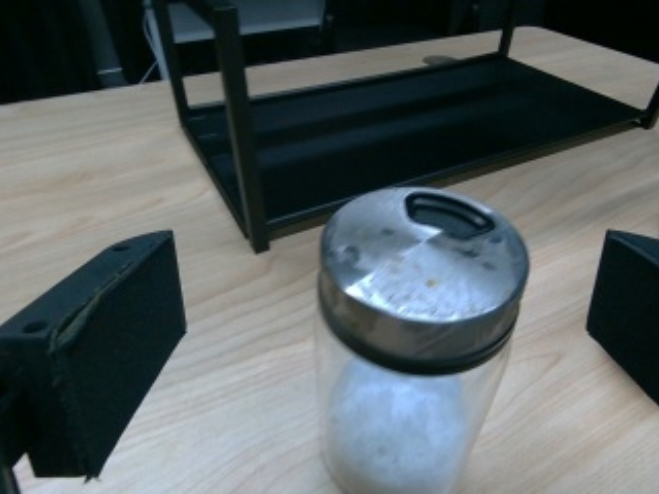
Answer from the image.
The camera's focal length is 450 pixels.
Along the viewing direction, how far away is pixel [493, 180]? Approx. 38.4 centimeters.
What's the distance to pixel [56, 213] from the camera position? Approx. 34.7 centimeters.
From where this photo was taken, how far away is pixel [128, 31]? Approx. 218.0 centimeters.
